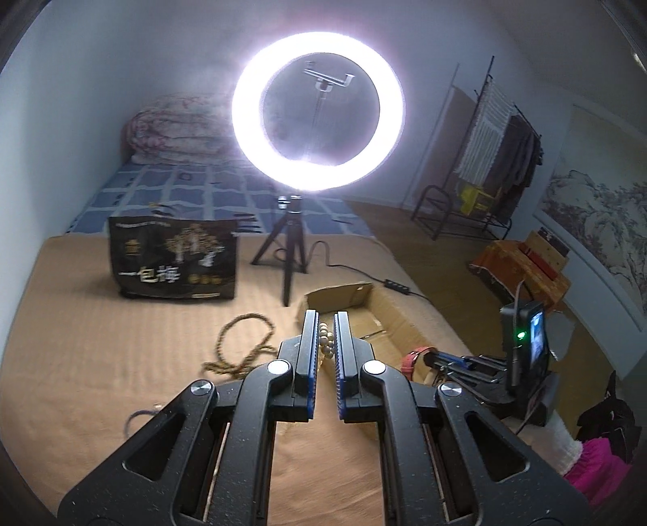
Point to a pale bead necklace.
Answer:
(324, 342)

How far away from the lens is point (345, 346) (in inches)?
3.68

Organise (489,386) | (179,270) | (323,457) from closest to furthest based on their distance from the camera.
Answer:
(489,386), (323,457), (179,270)

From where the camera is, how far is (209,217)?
0.657m

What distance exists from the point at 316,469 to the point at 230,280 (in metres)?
0.327

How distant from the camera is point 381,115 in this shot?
0.338m

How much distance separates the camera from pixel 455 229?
234.1 cm

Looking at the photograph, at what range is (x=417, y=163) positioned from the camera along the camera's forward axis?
6.769 feet

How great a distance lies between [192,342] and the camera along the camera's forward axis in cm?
33.3

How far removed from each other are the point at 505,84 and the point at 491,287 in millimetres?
1734

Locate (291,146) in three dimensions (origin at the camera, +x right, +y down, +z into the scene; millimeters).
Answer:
(-50, -168, 357)

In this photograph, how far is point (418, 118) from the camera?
5.816 ft

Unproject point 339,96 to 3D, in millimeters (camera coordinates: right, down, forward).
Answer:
(23, -235, 317)

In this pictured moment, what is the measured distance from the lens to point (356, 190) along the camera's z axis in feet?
6.673

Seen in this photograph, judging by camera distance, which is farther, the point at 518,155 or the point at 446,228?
the point at 446,228

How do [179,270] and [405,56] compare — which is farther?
[405,56]

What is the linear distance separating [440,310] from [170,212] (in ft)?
4.105

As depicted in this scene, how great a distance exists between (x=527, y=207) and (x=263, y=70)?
3.487 m
